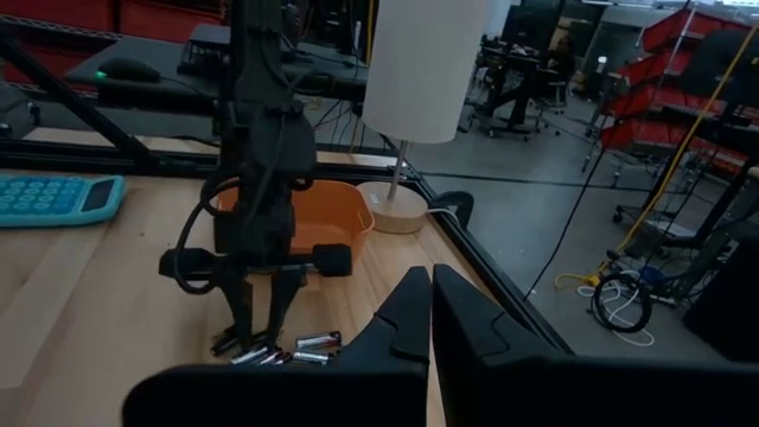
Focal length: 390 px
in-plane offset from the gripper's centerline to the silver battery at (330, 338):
70 mm left, 222 mm down.
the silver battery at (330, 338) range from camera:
426 mm.
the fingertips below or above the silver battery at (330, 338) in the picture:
Above.
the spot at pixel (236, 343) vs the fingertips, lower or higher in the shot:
Lower.
